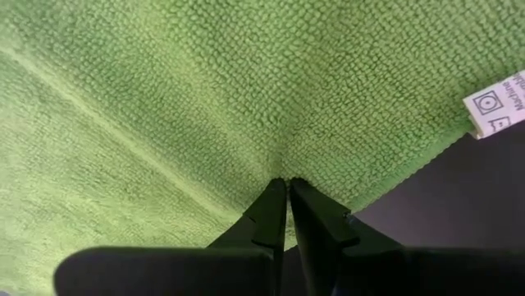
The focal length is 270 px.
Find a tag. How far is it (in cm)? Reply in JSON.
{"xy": [495, 105], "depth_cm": 8.6}
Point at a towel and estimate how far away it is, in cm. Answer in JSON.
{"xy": [177, 99], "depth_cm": 10.5}
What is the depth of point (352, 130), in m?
0.102
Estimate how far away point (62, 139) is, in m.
0.123
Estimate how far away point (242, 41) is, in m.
0.091
